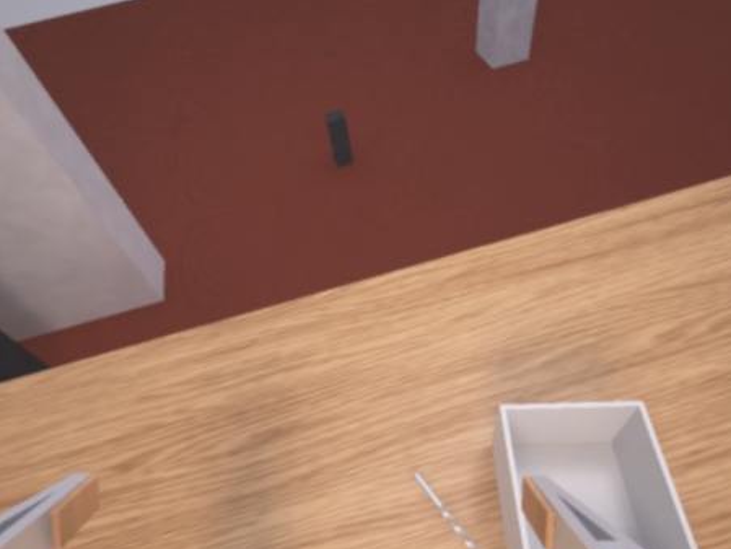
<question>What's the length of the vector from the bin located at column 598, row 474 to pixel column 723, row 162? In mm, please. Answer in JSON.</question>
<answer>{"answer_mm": 1950}</answer>
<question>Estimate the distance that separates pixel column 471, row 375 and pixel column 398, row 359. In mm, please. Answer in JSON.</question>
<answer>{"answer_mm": 74}</answer>
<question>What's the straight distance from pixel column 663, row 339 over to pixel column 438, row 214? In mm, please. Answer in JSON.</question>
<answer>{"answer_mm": 1400}</answer>
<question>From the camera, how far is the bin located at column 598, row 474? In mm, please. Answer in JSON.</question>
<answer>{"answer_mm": 381}</answer>
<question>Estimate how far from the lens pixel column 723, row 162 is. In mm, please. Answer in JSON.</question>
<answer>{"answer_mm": 1809}</answer>
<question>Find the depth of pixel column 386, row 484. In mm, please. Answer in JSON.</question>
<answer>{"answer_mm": 399}</answer>
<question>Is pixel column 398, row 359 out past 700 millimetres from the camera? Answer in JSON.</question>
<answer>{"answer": false}</answer>
